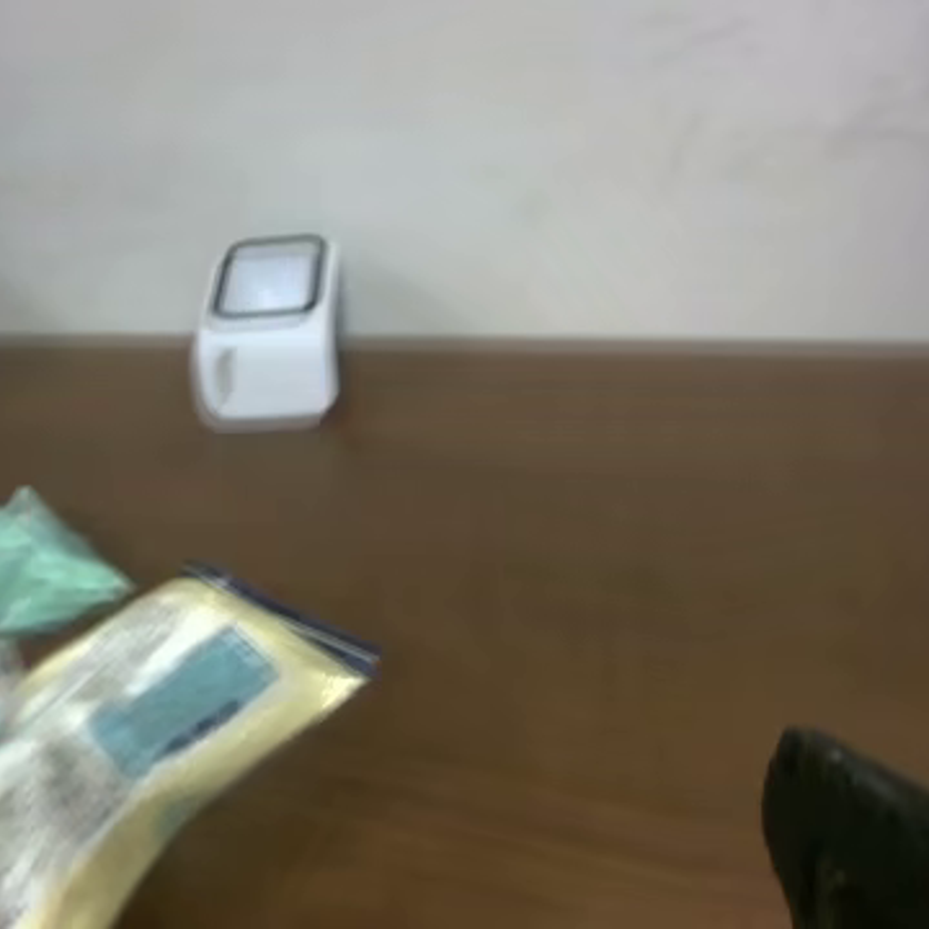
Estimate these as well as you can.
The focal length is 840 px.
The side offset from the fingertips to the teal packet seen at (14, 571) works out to 16.2 centimetres left.
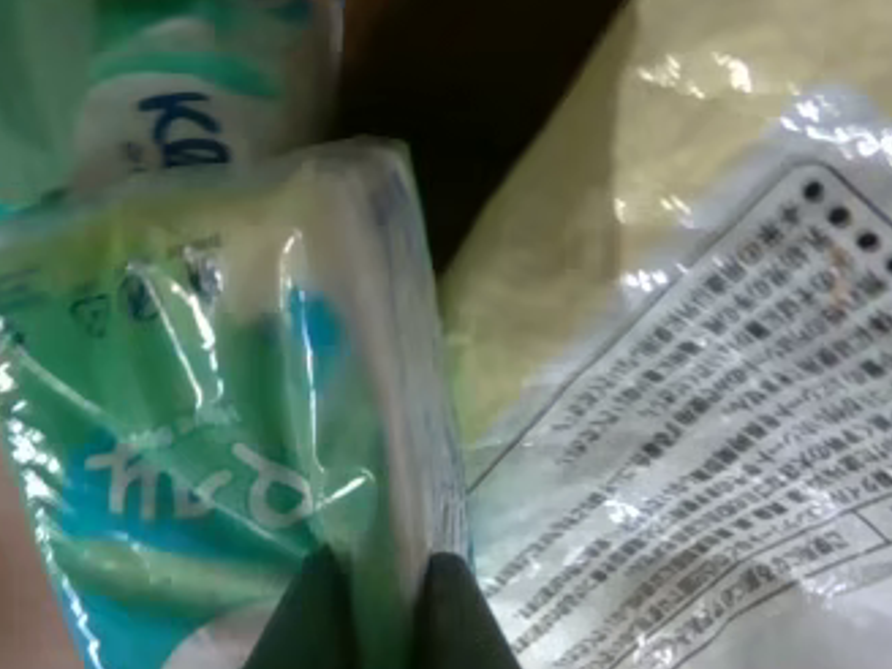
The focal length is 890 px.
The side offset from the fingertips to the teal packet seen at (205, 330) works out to 1.6 centimetres left.
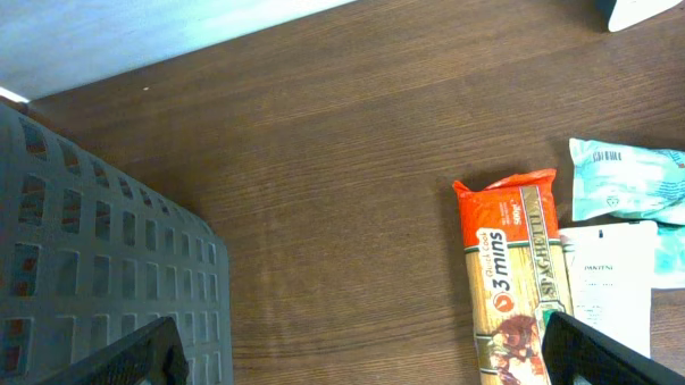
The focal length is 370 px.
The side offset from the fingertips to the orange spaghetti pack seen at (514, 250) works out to 13.2 centimetres right.
